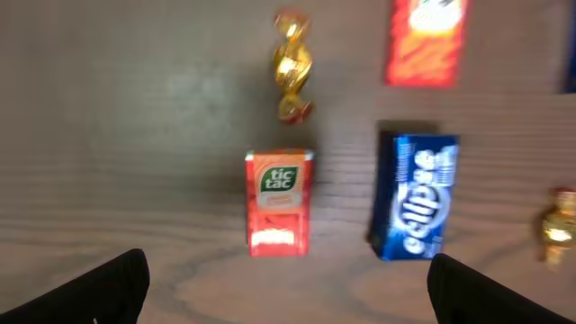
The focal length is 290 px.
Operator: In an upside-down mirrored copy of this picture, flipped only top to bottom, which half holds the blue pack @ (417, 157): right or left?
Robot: Right
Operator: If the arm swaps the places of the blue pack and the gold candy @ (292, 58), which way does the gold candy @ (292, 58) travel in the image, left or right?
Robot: Right
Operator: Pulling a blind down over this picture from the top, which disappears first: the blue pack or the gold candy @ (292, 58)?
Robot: The gold candy
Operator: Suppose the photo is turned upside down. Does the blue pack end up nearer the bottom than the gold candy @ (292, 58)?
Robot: No
